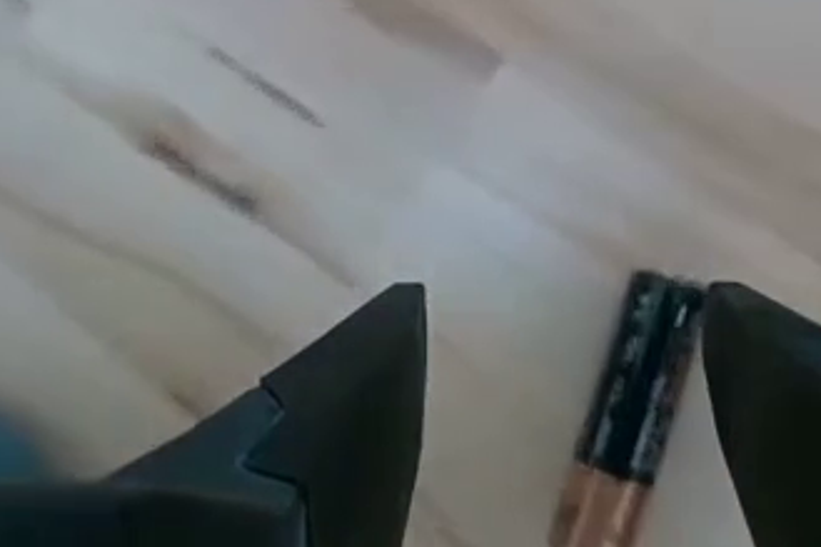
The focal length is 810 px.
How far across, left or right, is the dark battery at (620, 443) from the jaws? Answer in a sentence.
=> The TCP must translate sideways to align with the dark battery at (620, 443), by 1cm right.
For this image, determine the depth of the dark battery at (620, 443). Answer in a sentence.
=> The distance between the lens and the dark battery at (620, 443) is 13cm.
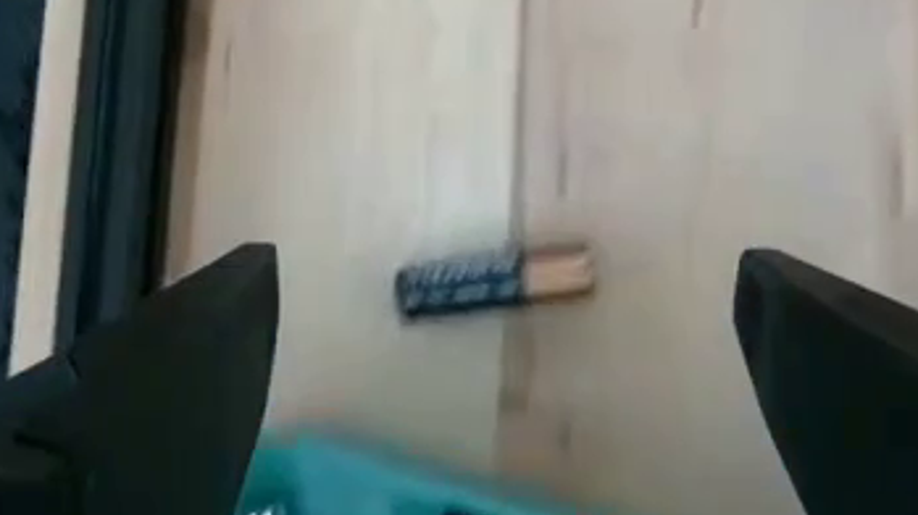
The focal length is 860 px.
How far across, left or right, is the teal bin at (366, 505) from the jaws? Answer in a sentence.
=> The TCP must translate sideways to align with the teal bin at (366, 505), by 3cm left.
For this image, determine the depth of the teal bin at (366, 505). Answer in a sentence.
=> The distance between the lens and the teal bin at (366, 505) is 21cm.
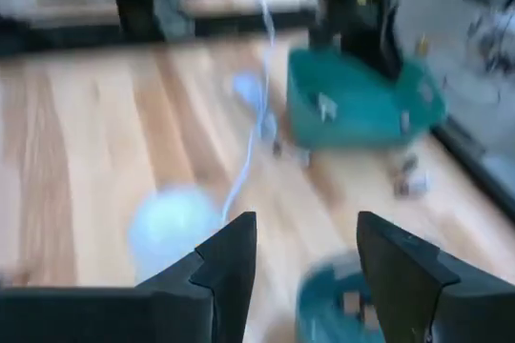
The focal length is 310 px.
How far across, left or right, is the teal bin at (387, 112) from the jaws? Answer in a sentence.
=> The TCP must translate sideways to align with the teal bin at (387, 112), by 17cm right.
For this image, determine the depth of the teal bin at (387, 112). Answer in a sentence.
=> The distance between the lens and the teal bin at (387, 112) is 49cm.
